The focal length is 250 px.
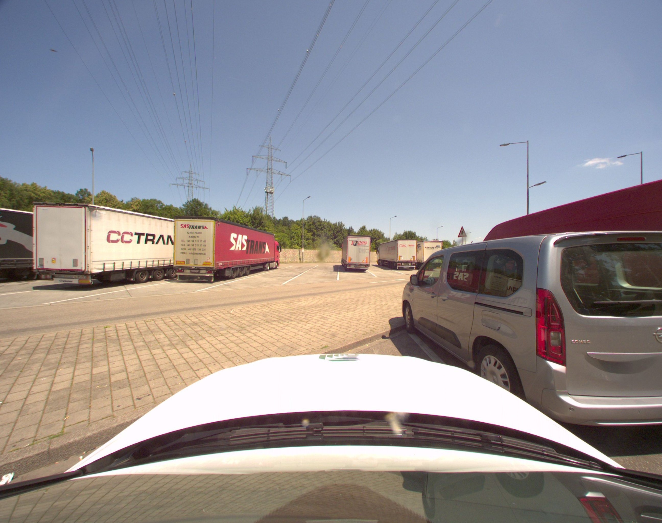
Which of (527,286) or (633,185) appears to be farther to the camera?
(633,185)

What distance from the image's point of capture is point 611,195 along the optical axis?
3.69 meters

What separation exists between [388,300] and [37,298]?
1373 centimetres

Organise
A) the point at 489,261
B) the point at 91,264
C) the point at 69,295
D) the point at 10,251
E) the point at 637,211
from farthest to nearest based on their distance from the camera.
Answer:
the point at 10,251 > the point at 91,264 > the point at 69,295 > the point at 637,211 > the point at 489,261

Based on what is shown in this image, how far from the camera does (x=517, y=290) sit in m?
2.24

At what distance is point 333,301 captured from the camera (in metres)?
8.15

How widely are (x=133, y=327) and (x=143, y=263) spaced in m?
12.0

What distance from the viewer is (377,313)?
6577mm

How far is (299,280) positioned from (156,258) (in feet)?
29.9

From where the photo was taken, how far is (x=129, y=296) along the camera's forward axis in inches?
415

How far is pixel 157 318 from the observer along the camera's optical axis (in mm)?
5700

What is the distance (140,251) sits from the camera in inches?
566

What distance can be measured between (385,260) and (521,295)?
39882mm

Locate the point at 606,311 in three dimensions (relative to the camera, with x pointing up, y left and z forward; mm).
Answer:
(-405, -2170, 1985)

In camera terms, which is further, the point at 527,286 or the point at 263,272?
the point at 263,272

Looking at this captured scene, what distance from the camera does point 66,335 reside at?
4.53 metres

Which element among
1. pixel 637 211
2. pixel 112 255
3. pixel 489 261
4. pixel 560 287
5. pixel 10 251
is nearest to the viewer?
pixel 560 287

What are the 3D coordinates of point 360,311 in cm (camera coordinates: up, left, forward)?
(-142, -70, 698)

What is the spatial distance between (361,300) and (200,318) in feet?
15.7

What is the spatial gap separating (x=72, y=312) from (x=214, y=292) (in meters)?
4.85

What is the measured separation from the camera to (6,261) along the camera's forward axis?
13467 mm

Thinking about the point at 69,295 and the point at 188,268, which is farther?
the point at 188,268

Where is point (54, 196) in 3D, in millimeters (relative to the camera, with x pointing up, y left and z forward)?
(20222, 90091, 79440)
